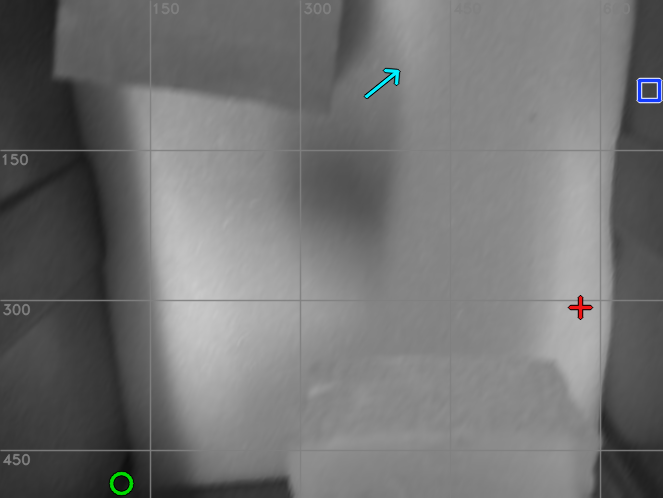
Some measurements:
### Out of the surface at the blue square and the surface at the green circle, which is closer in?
The surface at the blue square

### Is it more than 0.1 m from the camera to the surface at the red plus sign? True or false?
True

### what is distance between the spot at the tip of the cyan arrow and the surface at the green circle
0.166 m

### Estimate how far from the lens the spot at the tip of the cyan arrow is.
0.220 m

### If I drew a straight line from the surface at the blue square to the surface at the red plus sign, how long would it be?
0.078 m

